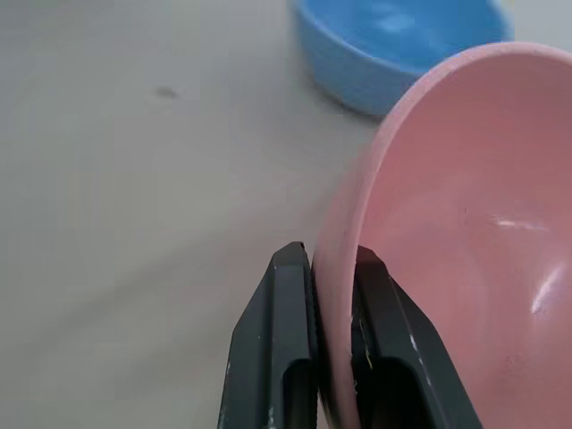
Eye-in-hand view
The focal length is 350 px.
1. depth from camera for the surface at x=542, y=242
Answer in a sentence.
From the viewpoint of this photo, the surface at x=542, y=242 is 14cm away.
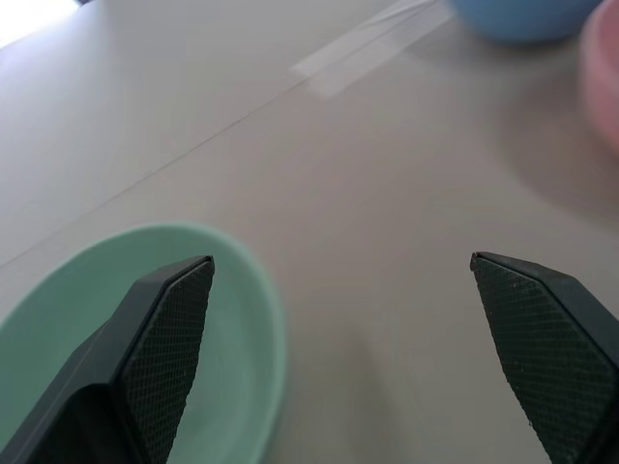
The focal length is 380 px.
2. depth from camera for the surface at x=41, y=296
Answer in a sentence.
From the viewpoint of this photo, the surface at x=41, y=296 is 18cm away.
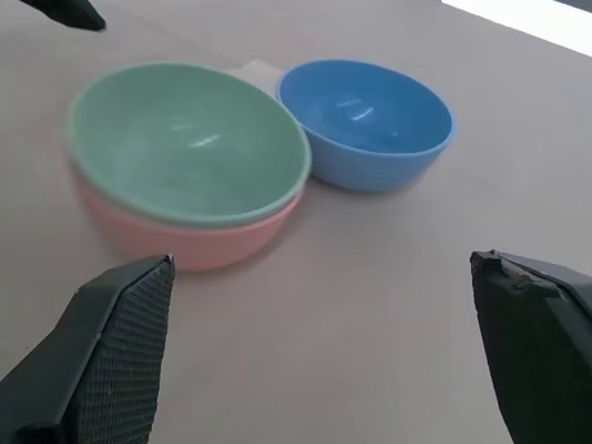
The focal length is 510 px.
3. depth from camera for the surface at x=273, y=125
Answer in a sentence.
From the viewpoint of this photo, the surface at x=273, y=125 is 32cm away.
